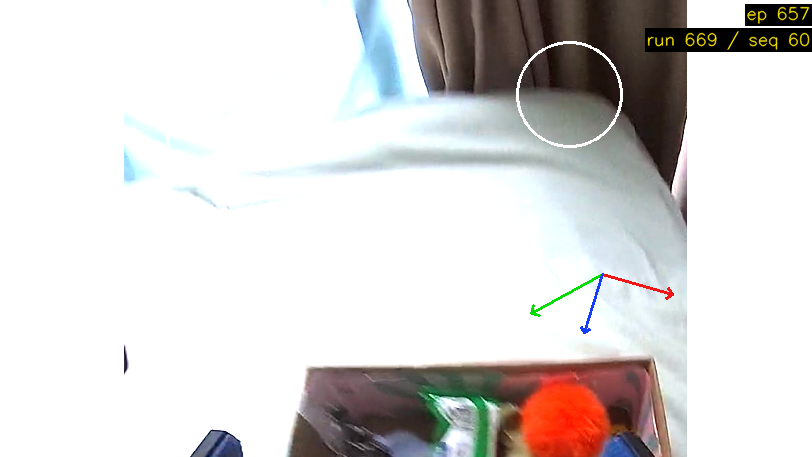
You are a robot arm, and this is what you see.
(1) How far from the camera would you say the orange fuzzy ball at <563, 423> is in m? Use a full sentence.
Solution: The depth at the orange fuzzy ball at <563, 423> is 0.277 m.
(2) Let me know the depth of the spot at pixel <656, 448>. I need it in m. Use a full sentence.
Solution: Judging by eye, the spot at pixel <656, 448> is 0.249 m from the camera.
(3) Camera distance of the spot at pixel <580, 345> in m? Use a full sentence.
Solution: The z-distance from the camera to the spot at pixel <580, 345> is 0.409 m.
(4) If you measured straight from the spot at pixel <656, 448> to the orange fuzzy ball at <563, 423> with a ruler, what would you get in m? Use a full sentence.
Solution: The estimated distance from the orange fuzzy ball at <563, 423> to the spot at pixel <656, 448> is 0.078 m.
